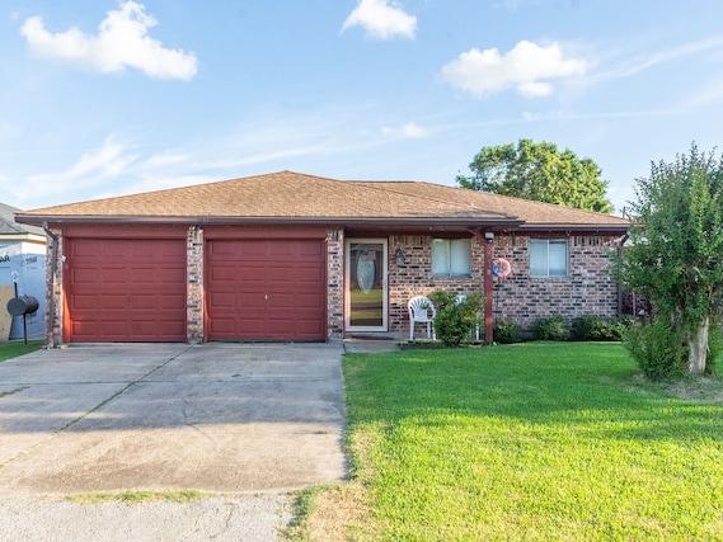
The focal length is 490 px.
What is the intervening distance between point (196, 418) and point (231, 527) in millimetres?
2384

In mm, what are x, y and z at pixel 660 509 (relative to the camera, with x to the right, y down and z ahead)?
(1737, 1391, 2914)

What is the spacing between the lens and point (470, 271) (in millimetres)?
11574

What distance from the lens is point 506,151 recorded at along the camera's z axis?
1179 inches

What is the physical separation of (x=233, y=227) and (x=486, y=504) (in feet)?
27.5

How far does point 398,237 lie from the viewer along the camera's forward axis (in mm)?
11417

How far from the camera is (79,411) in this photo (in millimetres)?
5215

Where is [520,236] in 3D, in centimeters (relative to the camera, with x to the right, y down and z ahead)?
(374, -81, 1171)

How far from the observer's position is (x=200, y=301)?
10.1m

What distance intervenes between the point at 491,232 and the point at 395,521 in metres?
8.30

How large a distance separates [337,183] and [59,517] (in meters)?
10.7

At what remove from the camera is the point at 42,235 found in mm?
13755

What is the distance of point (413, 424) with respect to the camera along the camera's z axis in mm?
4467

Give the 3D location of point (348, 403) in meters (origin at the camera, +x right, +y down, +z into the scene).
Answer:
(-0.14, 1.47, 5.44)

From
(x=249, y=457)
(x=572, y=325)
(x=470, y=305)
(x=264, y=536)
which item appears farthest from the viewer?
(x=572, y=325)

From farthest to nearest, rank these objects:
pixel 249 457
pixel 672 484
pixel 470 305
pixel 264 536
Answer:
1. pixel 470 305
2. pixel 249 457
3. pixel 672 484
4. pixel 264 536

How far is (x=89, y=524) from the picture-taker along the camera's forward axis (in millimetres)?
2797

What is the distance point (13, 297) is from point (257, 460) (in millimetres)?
12231

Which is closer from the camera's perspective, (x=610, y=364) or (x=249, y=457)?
(x=249, y=457)

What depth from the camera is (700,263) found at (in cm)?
611

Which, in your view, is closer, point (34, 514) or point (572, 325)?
point (34, 514)

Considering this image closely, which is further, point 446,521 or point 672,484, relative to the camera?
point 672,484

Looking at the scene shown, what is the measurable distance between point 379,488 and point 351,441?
978mm
